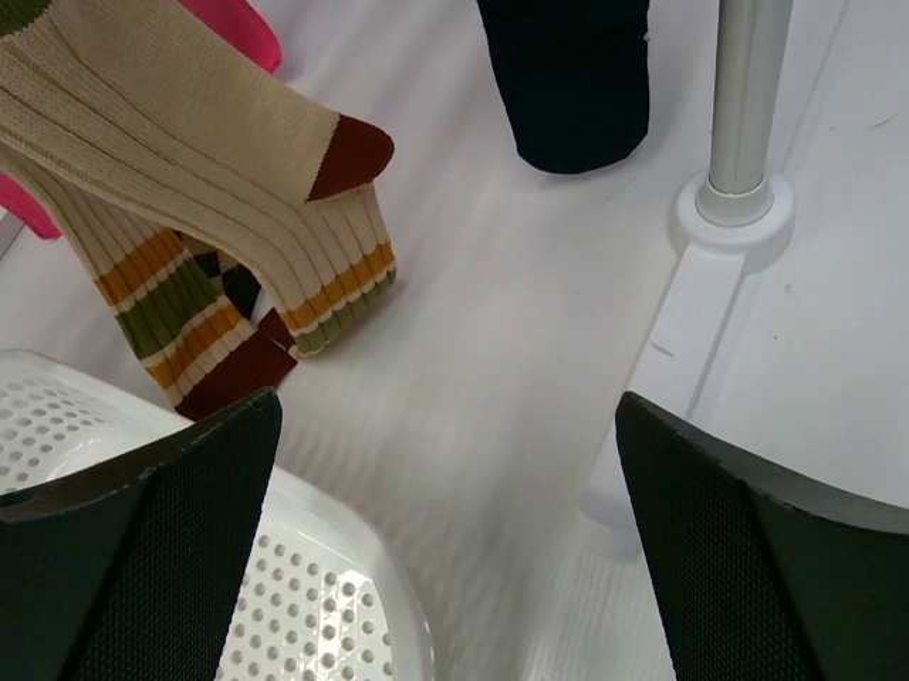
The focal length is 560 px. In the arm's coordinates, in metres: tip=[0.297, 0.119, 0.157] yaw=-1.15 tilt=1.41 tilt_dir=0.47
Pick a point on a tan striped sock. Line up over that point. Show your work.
Tan striped sock: at (124, 95)
Spot straight below the gripper: (543, 519)
Offset right in the image ~ -0.086 m
Offset up in the image ~ 0.090 m
Image right, in the arm's axes = (cos(yaw), sin(yaw)) = (cos(-1.15), sin(-1.15)) = (0.408, -0.913)
Image up, in the arm's axes = (-sin(yaw), cos(yaw)) = (0.913, 0.408)
Move = offset right * image right + offset up * image up = -0.086 * (0.408, -0.913) + 0.090 * (0.913, 0.408) = (0.047, 0.115) m
Target = tip + move = (0.297, 0.119) + (0.047, 0.115) = (0.344, 0.234) m
Distance to move = sqrt(0.047**2 + 0.115**2) = 0.124 m
Lined up to begin with (within 0.02 m)? 0.124 >= 0.02, so no
